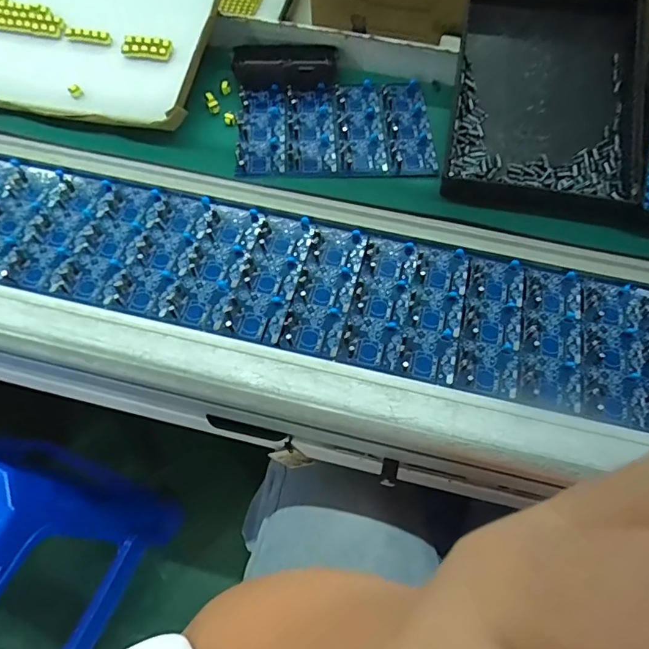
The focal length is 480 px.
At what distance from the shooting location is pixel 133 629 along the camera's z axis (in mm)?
901

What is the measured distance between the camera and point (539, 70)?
48.3 cm

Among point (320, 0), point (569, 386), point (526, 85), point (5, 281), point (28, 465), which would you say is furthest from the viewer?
point (28, 465)

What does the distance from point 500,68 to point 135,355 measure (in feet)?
1.450

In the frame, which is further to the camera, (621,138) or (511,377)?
(621,138)

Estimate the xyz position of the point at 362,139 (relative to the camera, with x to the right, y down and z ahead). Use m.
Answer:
(0.038, -0.186, 0.486)

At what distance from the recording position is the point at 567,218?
438mm

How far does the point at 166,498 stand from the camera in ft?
3.224

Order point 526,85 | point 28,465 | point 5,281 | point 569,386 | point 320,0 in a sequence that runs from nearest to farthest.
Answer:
point 569,386 < point 5,281 < point 526,85 < point 320,0 < point 28,465

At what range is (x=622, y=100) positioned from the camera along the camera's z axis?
1.545 feet

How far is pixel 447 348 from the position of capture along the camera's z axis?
0.391m

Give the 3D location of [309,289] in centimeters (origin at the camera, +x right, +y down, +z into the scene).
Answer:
(-1.3, -3.0, 41.6)

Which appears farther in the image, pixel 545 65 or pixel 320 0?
pixel 320 0

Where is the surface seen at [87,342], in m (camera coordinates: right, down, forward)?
(-0.183, 0.014, 0.382)

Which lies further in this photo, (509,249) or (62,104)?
(62,104)

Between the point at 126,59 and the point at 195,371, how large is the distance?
13.54 inches

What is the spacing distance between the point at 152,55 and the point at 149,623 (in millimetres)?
940

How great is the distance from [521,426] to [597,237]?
196 millimetres

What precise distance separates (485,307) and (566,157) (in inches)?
7.35

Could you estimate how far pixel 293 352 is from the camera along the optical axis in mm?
388

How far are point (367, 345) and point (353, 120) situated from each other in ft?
0.827

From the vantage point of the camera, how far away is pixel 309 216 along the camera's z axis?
0.455 meters

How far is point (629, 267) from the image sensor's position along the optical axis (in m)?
0.421
